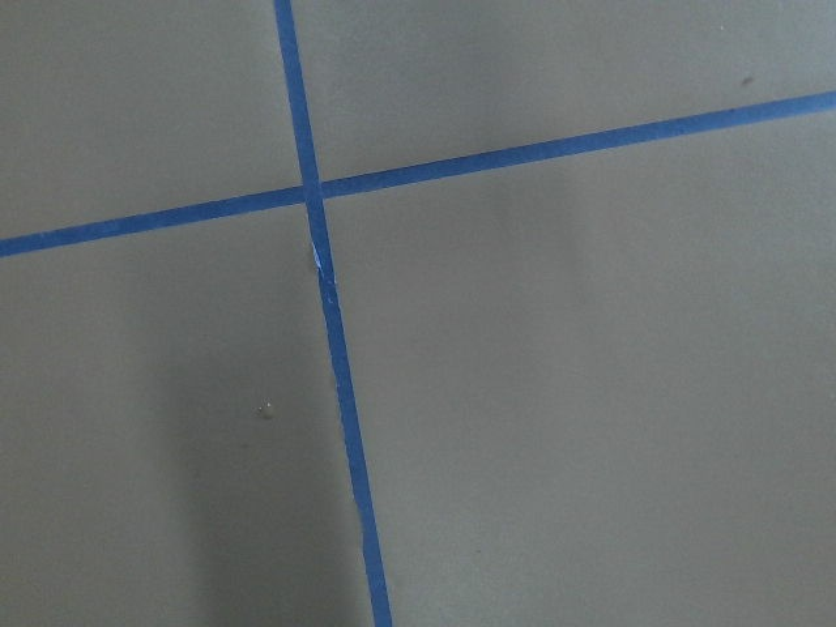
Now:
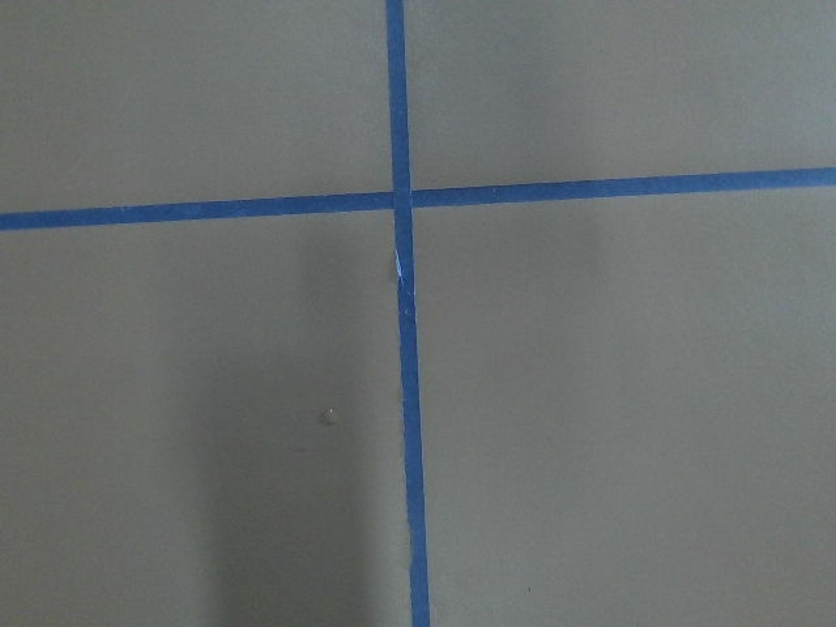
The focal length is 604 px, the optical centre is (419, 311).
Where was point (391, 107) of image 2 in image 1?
[290, 103]
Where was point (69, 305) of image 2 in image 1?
[4, 334]
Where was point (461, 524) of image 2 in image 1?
[406, 498]
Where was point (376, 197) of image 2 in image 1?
[286, 193]
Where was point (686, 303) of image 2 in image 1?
[597, 259]
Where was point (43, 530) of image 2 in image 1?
[8, 553]
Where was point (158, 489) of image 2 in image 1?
[112, 500]
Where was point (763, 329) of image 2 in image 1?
[674, 275]
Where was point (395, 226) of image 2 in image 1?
[308, 219]
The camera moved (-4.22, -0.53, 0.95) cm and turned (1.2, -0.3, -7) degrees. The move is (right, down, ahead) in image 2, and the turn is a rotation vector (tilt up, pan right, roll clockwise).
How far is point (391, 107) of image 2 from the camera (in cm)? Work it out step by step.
Match in image 1: (290, 103)
Lens distortion: small
With the camera's turn undone = (290, 103) rotated by (-1.2, 0.3, 7) degrees = (320, 103)
Shift in x = 320 − 391 = -71 px
Pixels from centre = 320 − 419 = -99 px
Depth = (focal length × move right − pixels from centre × move ahead) / shift = (604 × (-4.22) − (-99) × 0.95) / (-71) = (-2548.88 − (-94.05)) / (-71) = -2454.83 / (-71) = 34.6 cm
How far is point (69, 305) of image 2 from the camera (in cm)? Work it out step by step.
Match in image 1: (4, 334)
Lens distortion: small
With the camera's turn undone = (4, 334) rotated by (-1.2, 0.3, 7) degrees = (8, 296)
Shift in x = 8 − 69 = -61 px
Pixels from centre = 8 − 419 = -411 px
Depth = (focal length × move right − pixels from centre × move ahead) / shift = (604 × (-4.22) − (-411) × 0.95) / (-61) = (-2548.88 − (-390.45)) / (-61) = -2158.43 / (-61) = 35.4 cm
